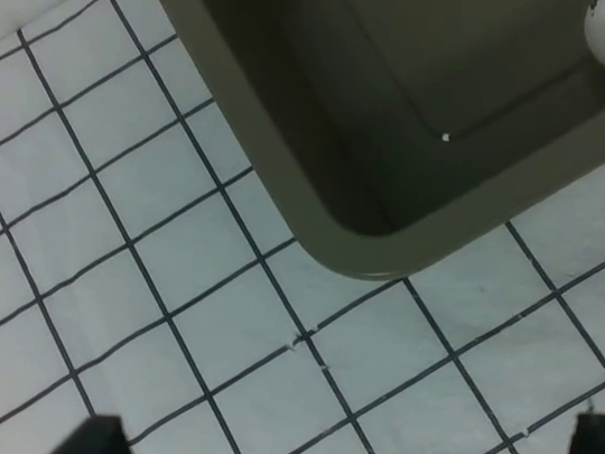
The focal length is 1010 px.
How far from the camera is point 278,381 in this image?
41.6 cm

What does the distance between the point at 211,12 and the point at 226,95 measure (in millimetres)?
36

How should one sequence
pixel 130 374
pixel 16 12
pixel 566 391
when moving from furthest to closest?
pixel 16 12
pixel 130 374
pixel 566 391

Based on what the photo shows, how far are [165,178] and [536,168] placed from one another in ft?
0.625

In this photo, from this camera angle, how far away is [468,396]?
396 mm

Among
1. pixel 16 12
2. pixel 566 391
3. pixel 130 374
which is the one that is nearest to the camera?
pixel 566 391

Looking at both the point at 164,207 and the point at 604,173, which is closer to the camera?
the point at 604,173

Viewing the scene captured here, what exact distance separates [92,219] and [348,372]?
0.138 m

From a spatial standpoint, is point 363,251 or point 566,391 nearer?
point 363,251

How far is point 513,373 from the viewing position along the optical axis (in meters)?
0.395

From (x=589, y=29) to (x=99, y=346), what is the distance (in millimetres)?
244

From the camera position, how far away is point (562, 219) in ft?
1.349

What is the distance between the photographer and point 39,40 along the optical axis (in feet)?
1.618

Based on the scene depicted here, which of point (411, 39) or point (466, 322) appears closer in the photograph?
point (466, 322)

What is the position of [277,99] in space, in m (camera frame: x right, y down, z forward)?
(-0.010, -0.049, 0.386)

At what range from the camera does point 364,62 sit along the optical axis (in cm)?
44.9

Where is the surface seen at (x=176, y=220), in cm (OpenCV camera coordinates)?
(-5.6, -0.3, 44.8)

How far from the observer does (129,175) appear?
1.511 ft

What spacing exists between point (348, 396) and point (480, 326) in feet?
0.196

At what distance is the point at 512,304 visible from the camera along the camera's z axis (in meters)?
0.404

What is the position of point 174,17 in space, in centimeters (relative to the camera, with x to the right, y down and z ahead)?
(-4.8, -7.8, 37.7)

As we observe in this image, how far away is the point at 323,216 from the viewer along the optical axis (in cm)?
33.6

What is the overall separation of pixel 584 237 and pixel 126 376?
0.655 ft
